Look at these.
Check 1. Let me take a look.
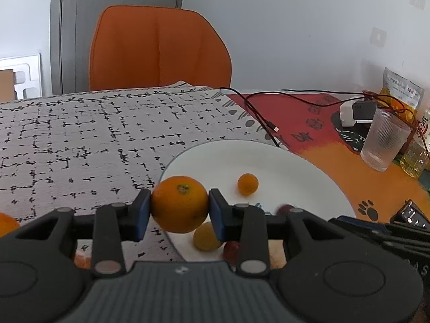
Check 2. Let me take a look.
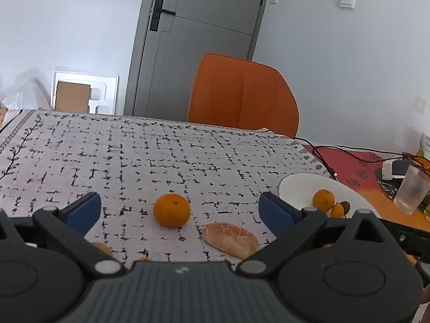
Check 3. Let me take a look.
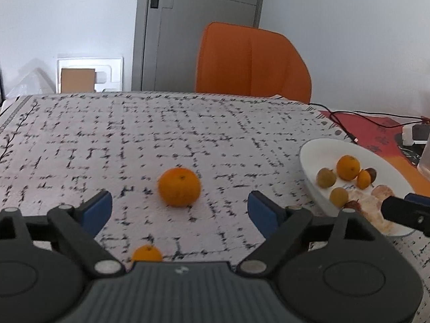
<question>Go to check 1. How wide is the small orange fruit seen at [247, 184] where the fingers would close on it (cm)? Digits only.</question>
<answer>2.6</answer>
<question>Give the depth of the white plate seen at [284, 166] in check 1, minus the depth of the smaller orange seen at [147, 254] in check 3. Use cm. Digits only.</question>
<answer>10.9</answer>
